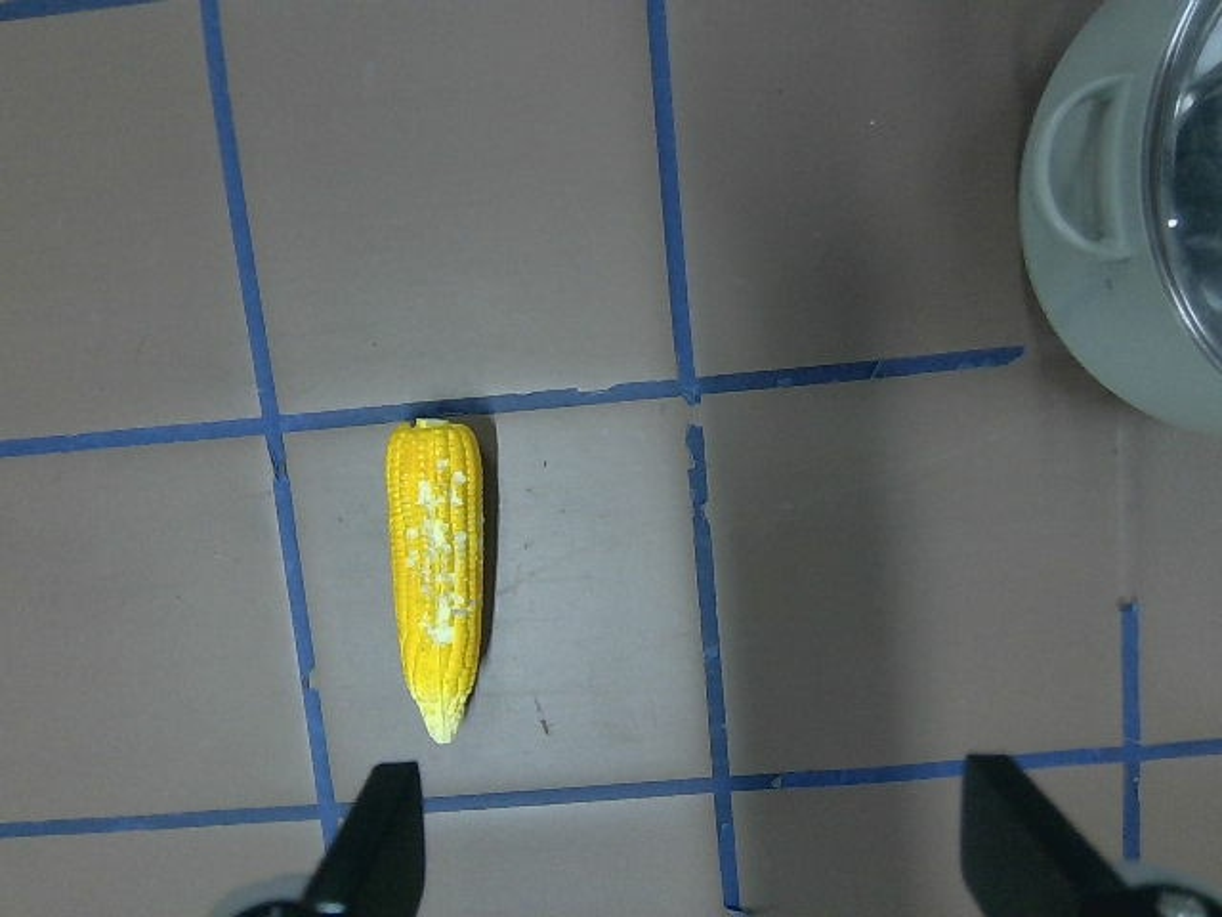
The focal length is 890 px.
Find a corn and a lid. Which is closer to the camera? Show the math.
Corn: pixel (434, 478), depth ≈ 45.8 cm
Lid: pixel (1190, 48), depth ≈ 33.5 cm
Compare the depths: 33.5 < 45.8
Closer to the camera: lid
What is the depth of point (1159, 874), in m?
0.53
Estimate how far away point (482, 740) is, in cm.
52.8
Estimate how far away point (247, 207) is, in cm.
48.6
